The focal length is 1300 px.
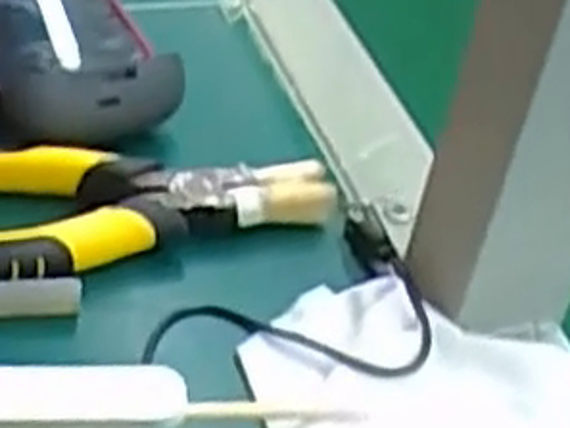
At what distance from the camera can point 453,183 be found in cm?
41.2

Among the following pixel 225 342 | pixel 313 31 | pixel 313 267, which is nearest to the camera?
pixel 225 342

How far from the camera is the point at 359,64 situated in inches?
22.94

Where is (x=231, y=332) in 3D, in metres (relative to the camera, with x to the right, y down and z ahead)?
(-0.017, 0.038, 0.415)

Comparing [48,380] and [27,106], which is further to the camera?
[27,106]

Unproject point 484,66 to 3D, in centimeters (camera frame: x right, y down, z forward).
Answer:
(5.7, -4.3, 39.1)

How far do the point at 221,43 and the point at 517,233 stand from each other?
0.185 meters

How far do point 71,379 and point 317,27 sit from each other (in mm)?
260

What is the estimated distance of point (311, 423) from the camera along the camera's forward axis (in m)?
0.381

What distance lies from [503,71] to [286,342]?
0.106 metres

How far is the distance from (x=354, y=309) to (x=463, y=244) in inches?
1.64

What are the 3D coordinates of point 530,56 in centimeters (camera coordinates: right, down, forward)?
(6.6, -4.3, 37.0)

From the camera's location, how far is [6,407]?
36.3 cm

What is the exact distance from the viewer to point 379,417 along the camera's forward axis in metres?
0.387

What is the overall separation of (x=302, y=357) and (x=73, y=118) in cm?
12.9

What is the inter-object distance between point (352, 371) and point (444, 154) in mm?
73

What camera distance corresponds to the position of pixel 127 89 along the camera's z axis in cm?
47.1

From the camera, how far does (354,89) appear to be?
586 mm

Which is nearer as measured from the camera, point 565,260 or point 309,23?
point 565,260

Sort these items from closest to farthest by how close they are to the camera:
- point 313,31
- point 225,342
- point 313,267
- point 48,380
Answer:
point 48,380
point 225,342
point 313,267
point 313,31

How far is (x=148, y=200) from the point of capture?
43.8cm

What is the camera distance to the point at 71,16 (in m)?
0.529

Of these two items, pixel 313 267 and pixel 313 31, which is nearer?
pixel 313 267
